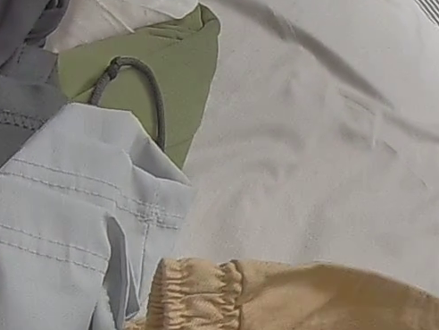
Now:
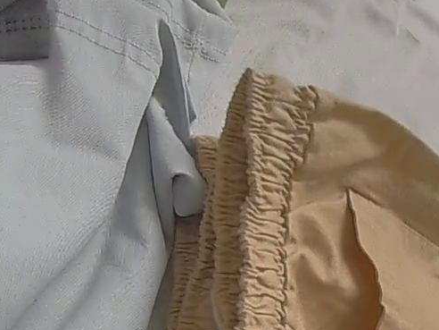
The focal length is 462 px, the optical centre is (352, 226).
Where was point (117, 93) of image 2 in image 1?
[61, 304]
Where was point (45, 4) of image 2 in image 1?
out of view
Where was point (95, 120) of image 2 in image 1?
out of view
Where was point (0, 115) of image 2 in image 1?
out of view
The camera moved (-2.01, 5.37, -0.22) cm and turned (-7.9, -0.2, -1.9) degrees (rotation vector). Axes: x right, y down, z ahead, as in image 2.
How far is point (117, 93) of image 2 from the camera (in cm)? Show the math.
In image 1: (61, 304)
Lens distortion: too large to triangulate
Estimated depth ≈ 15.9 cm
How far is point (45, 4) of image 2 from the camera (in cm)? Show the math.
In image 1: out of view, so can't triangulate
Estimated depth ≈ 13.9 cm
